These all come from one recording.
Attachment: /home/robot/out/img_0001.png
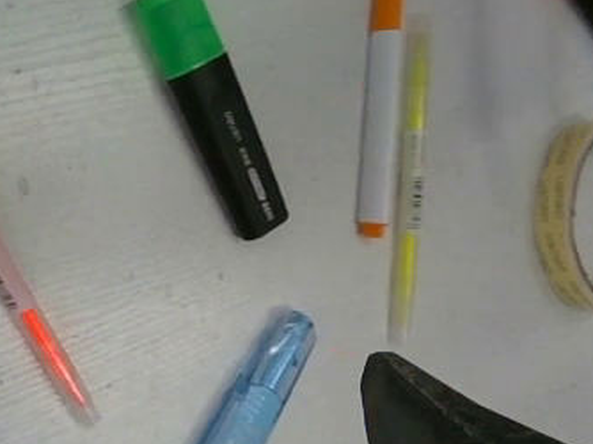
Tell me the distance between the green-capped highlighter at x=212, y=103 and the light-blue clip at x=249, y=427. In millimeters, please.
134 mm
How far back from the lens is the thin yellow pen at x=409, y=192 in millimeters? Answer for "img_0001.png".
342 mm
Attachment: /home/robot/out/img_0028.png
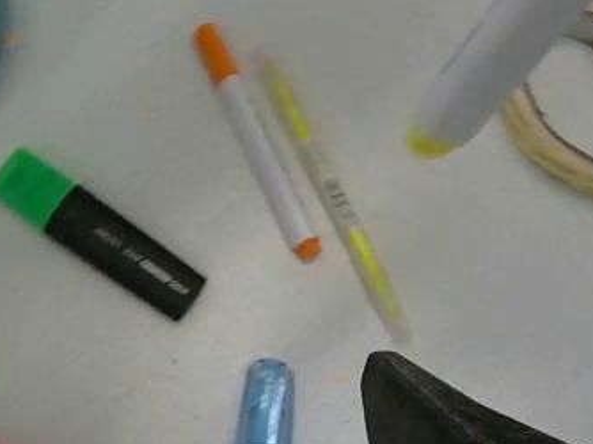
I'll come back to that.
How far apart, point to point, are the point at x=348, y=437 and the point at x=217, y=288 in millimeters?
88 mm
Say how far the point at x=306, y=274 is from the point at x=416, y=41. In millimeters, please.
131 mm
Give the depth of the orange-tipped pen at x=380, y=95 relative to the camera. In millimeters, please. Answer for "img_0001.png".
332 mm
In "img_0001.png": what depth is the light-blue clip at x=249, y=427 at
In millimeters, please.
289 mm
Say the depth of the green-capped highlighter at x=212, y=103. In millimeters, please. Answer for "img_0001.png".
273 mm
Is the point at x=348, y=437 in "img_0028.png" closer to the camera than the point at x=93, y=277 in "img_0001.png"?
no
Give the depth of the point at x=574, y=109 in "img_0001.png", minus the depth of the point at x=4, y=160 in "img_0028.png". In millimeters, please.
99 mm
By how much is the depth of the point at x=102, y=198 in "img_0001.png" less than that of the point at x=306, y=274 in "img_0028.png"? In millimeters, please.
60 mm
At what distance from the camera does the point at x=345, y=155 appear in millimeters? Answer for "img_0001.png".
328 mm
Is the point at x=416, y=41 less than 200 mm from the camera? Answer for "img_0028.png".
no
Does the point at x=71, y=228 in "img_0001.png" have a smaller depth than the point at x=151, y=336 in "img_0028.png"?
yes
